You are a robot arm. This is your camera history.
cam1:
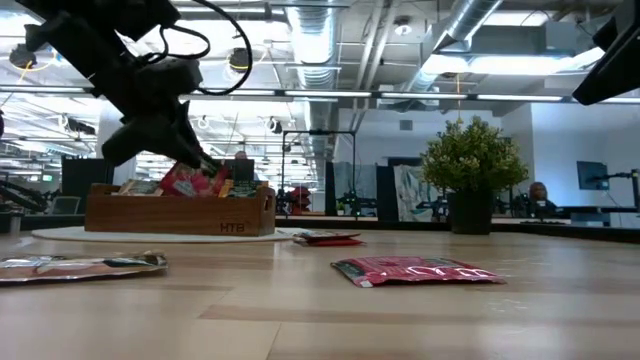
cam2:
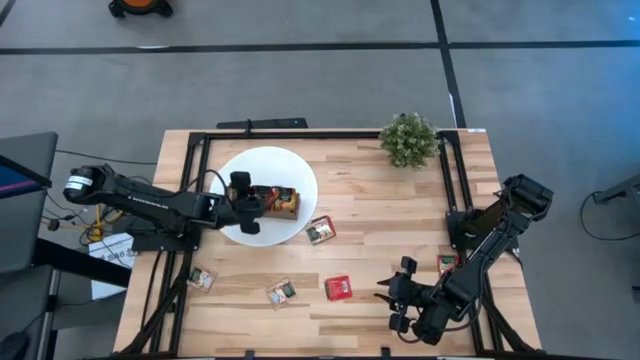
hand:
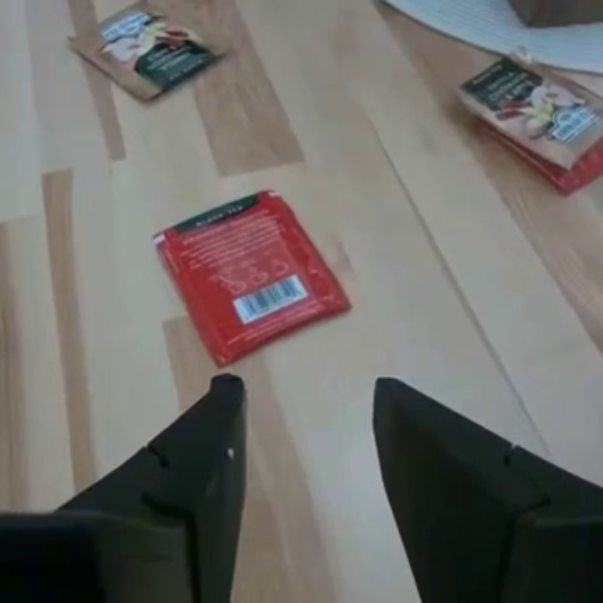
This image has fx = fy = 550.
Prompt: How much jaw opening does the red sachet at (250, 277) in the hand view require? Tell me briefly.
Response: Best guess: 0.065 m.

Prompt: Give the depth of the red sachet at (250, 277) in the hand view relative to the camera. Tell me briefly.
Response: Roughly 0.241 m from the viewpoint.

